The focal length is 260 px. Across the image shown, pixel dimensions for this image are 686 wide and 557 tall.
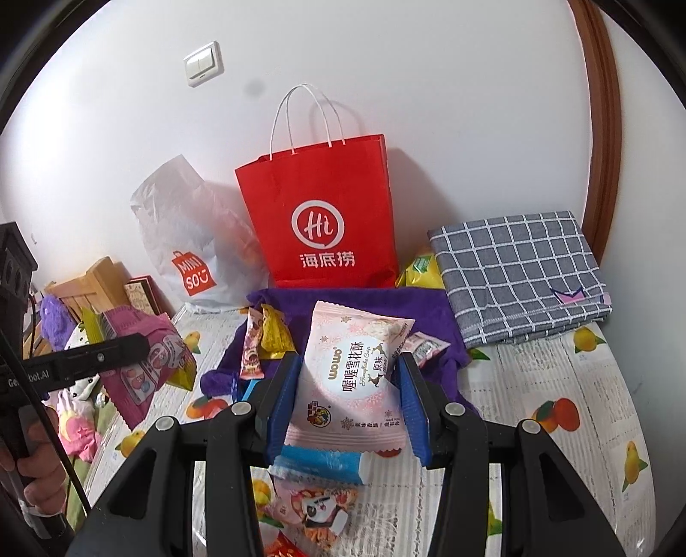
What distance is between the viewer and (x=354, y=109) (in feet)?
1.254

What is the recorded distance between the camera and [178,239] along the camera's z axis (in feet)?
1.274

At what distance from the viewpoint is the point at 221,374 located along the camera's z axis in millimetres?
338

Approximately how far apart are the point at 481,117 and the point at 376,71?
0.201 meters

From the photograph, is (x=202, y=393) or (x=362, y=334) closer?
(x=362, y=334)

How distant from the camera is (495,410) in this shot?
10.54 inches

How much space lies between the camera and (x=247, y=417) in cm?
7.2

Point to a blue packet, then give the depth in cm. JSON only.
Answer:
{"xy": [317, 465], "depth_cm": 21.3}

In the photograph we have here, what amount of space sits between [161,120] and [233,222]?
13.63 inches

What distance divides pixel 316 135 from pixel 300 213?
0.551ft

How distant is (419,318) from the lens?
1.324 ft

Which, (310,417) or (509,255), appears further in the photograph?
(509,255)

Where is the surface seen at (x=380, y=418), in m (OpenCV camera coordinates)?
(0.013, 0.052, 0.098)

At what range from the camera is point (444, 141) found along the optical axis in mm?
395

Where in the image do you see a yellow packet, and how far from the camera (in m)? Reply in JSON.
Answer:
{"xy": [422, 270], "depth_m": 0.440}

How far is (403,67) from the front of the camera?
0.320 metres

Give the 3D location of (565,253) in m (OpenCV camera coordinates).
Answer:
(0.418, -0.075, 0.379)

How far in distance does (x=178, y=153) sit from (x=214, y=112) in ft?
0.456

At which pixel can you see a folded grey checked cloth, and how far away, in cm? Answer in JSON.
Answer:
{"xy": [519, 274], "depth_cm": 38.6}

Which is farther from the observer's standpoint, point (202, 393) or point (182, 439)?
point (202, 393)

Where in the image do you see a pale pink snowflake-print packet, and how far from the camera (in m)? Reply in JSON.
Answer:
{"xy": [352, 377], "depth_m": 0.102}
